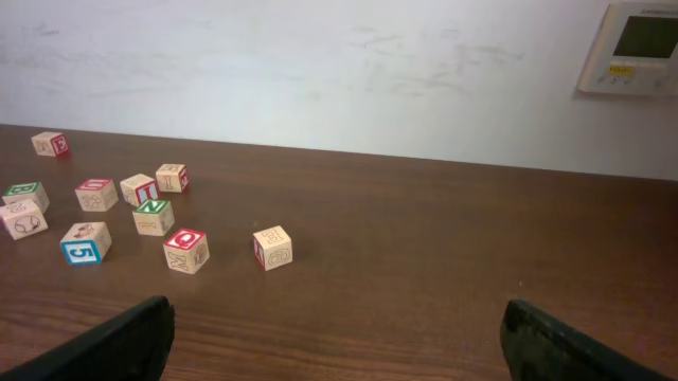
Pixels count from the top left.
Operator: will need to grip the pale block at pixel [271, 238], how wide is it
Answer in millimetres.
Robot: To fit around the pale block at pixel [271, 238], the fingers should spread 37 millimetres.
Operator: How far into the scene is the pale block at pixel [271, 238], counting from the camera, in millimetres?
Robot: Measured from the camera, the pale block at pixel [271, 238] is 351 millimetres away.
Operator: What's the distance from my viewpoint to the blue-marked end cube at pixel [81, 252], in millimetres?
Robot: The z-distance from the camera to the blue-marked end cube at pixel [81, 252] is 338 millimetres.
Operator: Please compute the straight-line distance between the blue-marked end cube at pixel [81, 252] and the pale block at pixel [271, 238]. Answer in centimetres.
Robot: In the real scene, the blue-marked end cube at pixel [81, 252] and the pale block at pixel [271, 238] are separated by 18.8 centimetres, point to point.
